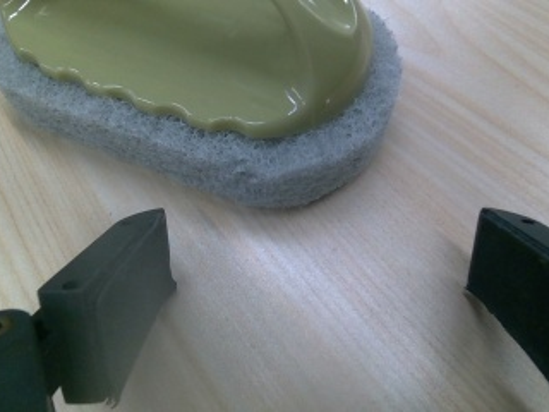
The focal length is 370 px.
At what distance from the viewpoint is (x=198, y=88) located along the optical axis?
0.099 metres

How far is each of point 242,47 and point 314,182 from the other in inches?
1.56

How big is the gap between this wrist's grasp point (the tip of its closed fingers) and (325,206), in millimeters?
7

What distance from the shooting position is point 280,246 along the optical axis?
0.108 meters

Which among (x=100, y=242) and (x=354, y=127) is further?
(x=354, y=127)

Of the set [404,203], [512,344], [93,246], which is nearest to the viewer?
[93,246]

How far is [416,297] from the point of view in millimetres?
99

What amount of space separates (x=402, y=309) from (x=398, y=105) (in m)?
0.072

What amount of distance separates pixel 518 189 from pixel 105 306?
4.65 inches

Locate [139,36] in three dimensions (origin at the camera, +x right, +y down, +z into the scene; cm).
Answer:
(-3.7, -4.7, 10.4)

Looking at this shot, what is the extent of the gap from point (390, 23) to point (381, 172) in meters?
0.076

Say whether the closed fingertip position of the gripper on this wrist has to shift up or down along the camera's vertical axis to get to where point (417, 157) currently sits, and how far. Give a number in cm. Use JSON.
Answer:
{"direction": "up", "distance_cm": 2.2}

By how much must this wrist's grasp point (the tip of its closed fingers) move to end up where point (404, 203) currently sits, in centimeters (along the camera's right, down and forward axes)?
(2.7, -0.7, 0.1)

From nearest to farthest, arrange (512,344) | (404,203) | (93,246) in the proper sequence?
1. (93,246)
2. (512,344)
3. (404,203)

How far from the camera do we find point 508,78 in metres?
0.136

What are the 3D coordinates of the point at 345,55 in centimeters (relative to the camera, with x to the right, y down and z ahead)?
(1.8, -3.7, 9.1)

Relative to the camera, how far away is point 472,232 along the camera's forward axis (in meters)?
0.108

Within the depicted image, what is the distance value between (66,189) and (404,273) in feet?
0.348

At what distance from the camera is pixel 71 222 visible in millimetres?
114

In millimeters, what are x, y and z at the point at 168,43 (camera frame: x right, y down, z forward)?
(-28, -44, 101)

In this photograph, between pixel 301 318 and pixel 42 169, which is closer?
pixel 301 318

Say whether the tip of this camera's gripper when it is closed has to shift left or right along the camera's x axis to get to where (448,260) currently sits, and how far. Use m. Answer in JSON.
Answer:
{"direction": "right", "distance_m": 0.037}

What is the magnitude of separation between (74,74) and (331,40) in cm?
7.4

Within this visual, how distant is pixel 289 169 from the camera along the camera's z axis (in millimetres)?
95

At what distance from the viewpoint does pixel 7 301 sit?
10.3 cm

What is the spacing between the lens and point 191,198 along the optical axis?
117 millimetres
